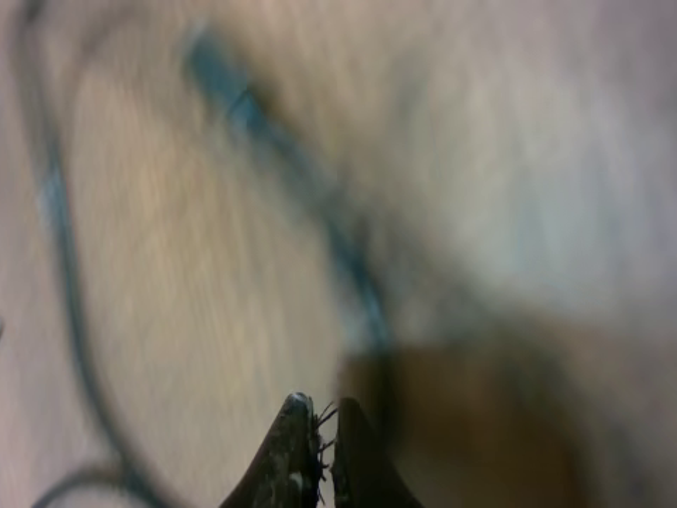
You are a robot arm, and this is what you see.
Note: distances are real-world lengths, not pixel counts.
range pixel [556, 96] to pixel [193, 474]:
0.148 metres
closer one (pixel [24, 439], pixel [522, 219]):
pixel [522, 219]
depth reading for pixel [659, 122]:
0.072 metres
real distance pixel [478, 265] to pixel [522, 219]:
0.012 metres
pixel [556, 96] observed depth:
0.079 metres
